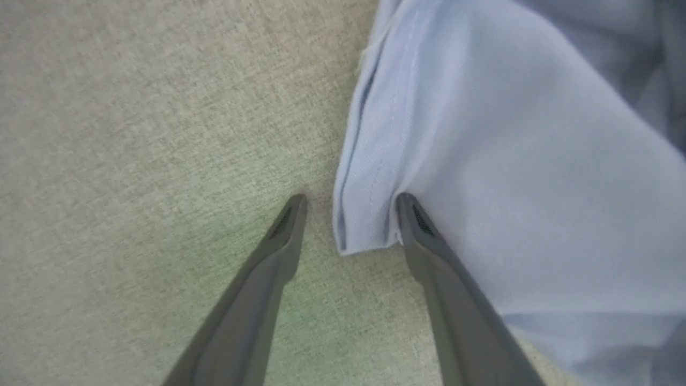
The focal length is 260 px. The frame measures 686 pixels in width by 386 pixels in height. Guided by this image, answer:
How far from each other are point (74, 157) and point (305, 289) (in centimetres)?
10.1

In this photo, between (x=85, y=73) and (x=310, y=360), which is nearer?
(x=85, y=73)

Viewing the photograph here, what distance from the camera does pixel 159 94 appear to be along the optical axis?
0.087 metres

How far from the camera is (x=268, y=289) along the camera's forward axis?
0.071 meters

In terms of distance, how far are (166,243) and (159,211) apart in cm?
1.3

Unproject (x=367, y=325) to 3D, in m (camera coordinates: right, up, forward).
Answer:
(0.010, -0.059, 0.108)

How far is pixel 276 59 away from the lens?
0.274 ft

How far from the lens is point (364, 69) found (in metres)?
0.081

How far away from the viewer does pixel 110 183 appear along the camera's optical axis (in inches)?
3.76

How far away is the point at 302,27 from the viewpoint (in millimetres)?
81

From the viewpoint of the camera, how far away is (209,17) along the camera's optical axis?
0.266 feet

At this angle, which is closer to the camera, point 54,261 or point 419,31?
point 419,31

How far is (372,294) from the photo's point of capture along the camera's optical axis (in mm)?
104

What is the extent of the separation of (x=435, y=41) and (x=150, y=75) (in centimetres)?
9.5

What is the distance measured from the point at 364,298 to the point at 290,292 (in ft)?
0.098

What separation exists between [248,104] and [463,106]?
73 mm

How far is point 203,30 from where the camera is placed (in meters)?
0.082

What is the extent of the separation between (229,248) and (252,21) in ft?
0.263

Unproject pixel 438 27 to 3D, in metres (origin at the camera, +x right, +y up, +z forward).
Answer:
(0.030, 0.049, 0.081)

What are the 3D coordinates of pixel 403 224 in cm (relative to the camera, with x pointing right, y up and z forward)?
(2.1, -1.4, 9.1)
